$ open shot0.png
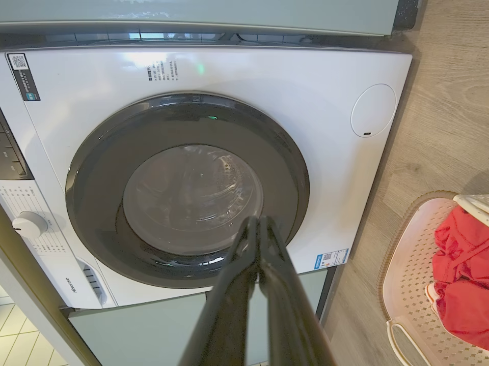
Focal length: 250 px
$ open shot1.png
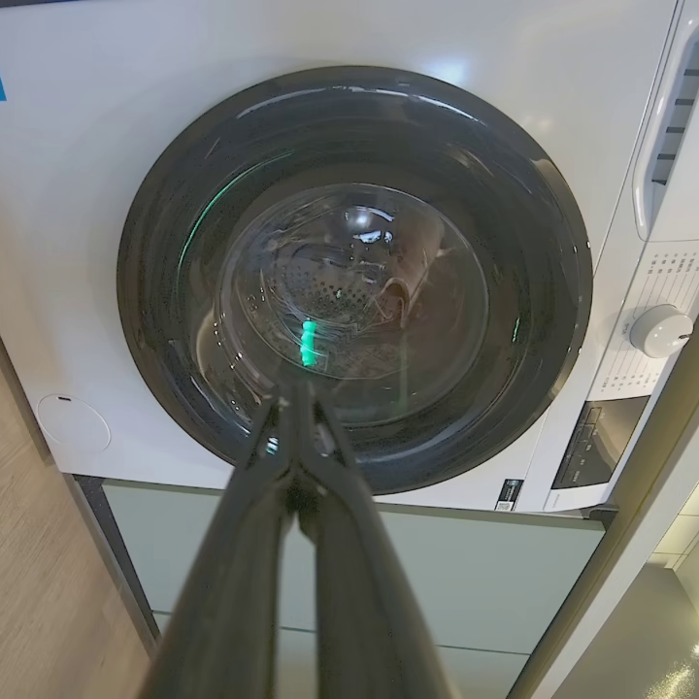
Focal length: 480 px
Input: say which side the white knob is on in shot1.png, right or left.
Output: Right
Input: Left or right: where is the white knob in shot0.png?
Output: Left
